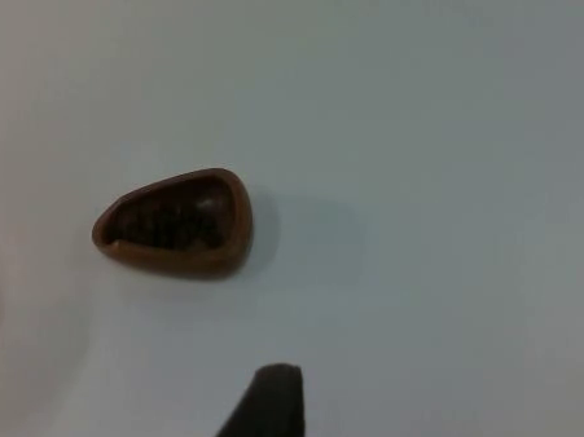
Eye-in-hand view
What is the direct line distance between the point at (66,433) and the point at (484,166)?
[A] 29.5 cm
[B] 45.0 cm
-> A
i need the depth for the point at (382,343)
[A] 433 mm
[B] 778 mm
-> A
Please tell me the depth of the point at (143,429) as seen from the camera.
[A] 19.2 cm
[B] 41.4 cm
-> B
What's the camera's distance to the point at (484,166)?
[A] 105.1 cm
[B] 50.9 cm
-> B
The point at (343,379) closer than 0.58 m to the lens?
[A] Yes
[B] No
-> A
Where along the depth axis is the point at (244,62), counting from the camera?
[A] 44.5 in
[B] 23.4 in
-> B
